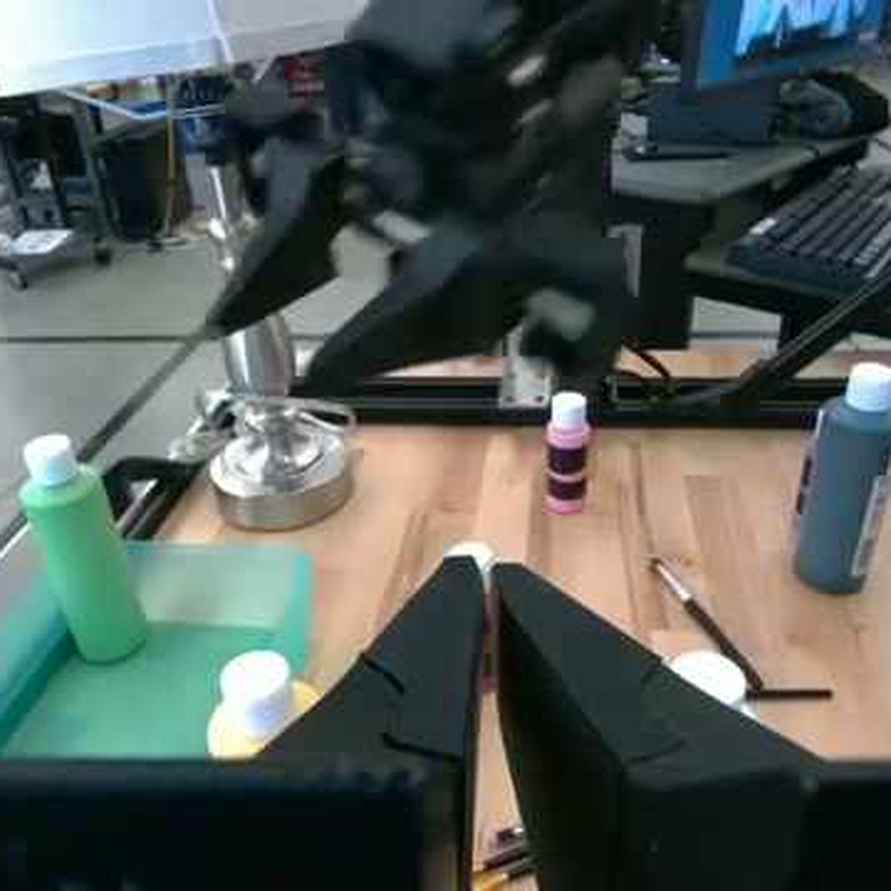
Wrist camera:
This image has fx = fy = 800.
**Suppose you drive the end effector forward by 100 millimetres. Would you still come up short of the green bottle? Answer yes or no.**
yes

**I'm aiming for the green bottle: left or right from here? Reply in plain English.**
Left!

